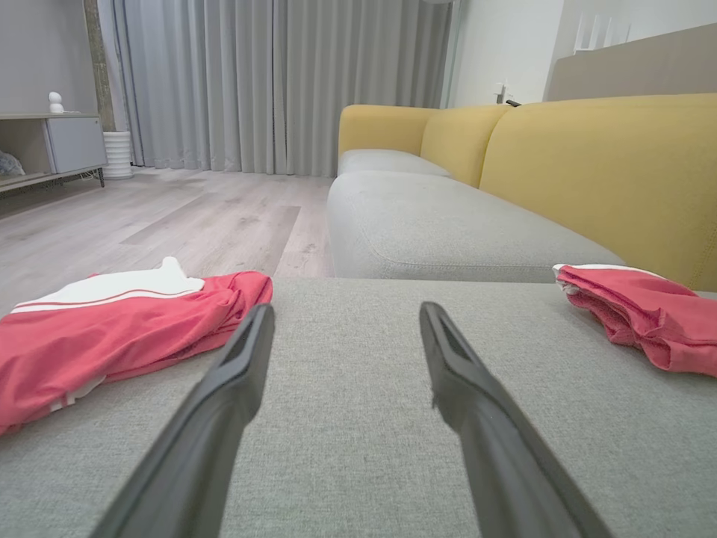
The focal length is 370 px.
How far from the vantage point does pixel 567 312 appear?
403 millimetres

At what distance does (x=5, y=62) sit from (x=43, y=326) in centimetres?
284.8

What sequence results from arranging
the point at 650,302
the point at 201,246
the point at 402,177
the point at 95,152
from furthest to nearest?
the point at 95,152 > the point at 201,246 > the point at 402,177 > the point at 650,302

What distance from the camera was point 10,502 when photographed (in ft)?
0.56

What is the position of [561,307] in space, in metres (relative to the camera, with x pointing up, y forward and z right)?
(-0.044, 0.415, 0.228)

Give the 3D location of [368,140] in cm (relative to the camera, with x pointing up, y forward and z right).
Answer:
(97.4, 281.5, 7.5)

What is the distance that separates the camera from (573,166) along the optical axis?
103.8 cm

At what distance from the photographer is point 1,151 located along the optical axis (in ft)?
6.26

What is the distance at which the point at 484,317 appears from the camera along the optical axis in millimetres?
380

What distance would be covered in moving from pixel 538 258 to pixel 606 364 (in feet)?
1.45

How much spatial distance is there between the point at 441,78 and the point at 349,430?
3.79 metres

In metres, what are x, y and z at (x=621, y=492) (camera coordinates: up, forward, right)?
(-0.129, 0.203, 0.152)

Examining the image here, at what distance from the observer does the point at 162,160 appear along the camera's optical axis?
3464 millimetres

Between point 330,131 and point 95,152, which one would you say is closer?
point 95,152

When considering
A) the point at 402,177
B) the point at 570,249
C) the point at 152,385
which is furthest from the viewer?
the point at 402,177

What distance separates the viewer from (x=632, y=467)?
22.0 cm

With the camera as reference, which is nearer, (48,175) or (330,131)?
(48,175)

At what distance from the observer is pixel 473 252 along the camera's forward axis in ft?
2.31

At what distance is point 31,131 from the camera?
1975 mm

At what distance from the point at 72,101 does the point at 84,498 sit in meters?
3.41

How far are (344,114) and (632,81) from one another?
1944mm

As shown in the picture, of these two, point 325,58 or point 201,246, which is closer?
point 201,246

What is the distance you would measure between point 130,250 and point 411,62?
9.725ft
